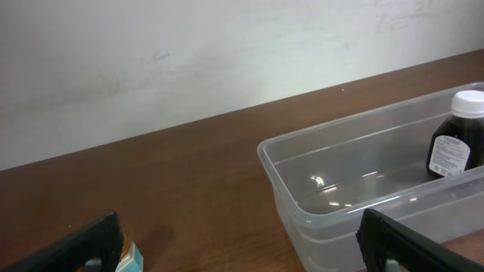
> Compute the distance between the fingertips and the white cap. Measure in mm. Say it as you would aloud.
Two hundred ninety-eight millimetres
